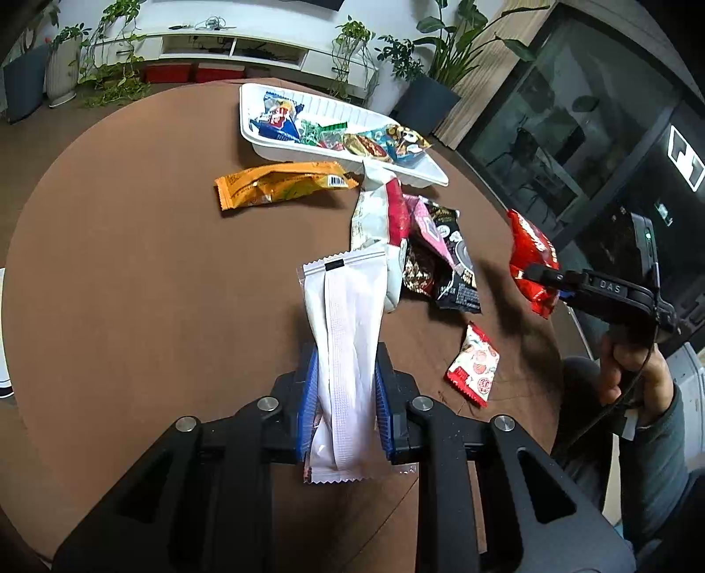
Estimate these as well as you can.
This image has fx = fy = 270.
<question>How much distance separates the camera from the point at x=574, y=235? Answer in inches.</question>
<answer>Looks like 61.4 in.</answer>
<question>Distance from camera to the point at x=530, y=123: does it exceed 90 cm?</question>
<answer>yep</answer>
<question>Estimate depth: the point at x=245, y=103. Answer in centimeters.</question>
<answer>Around 24.2 cm.</answer>
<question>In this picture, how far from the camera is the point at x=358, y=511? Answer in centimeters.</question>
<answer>I'd estimate 10.8 cm.</answer>
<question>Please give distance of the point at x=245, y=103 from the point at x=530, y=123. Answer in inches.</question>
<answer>About 105.3 in apart.</answer>
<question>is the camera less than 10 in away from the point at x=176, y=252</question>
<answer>yep</answer>
